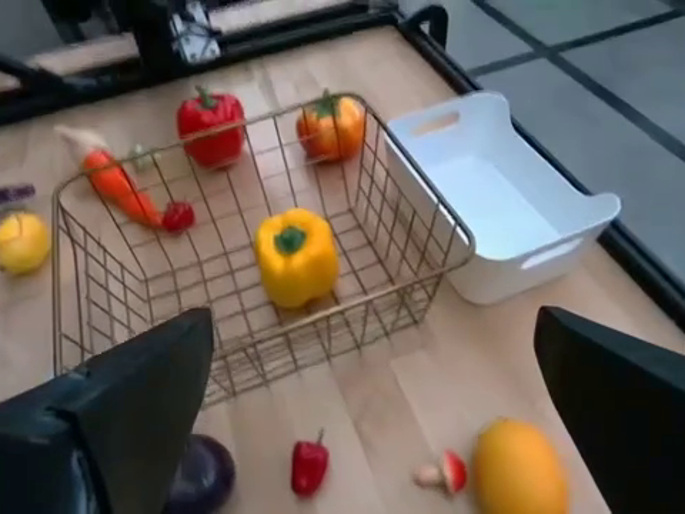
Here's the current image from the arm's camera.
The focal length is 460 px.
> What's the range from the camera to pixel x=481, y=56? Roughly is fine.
Estimated at 93 in.
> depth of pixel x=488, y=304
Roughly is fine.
Roughly 17 in from the viewpoint.
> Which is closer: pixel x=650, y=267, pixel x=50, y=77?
The nearer one is pixel x=650, y=267.
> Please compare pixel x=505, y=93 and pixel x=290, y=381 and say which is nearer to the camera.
It's pixel x=290, y=381.
